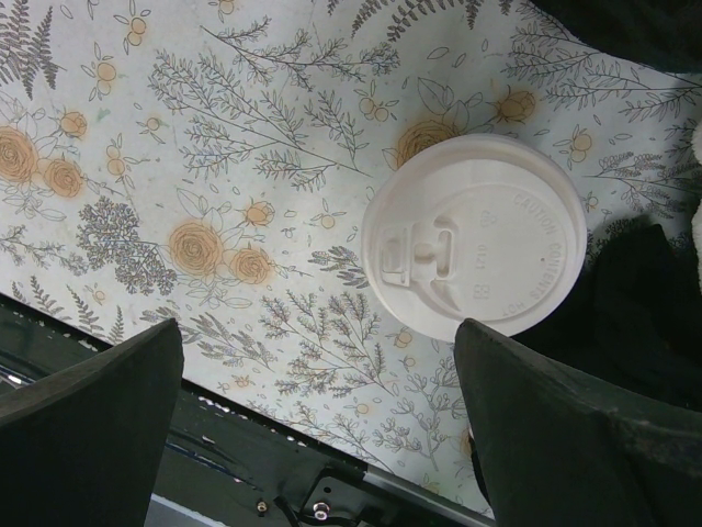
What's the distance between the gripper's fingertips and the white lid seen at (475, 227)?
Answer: 8.0 cm.
